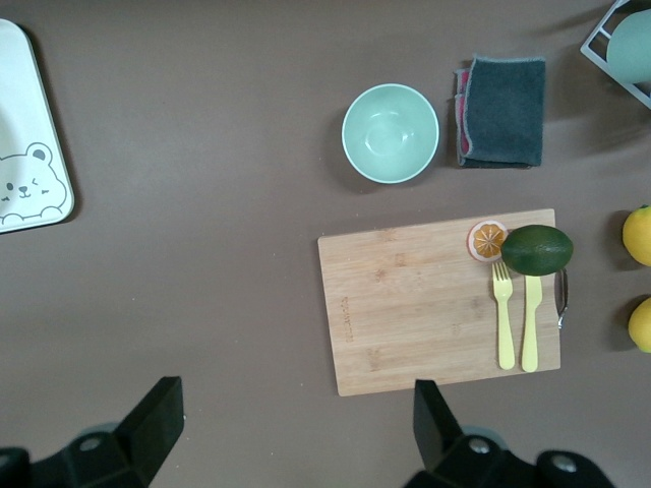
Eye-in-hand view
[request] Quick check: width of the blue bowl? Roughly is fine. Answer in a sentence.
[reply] A gripper closing on the blue bowl needs an opening of about 12 centimetres.
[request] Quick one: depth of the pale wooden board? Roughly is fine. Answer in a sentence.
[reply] The camera sees the pale wooden board at a depth of 55 centimetres.
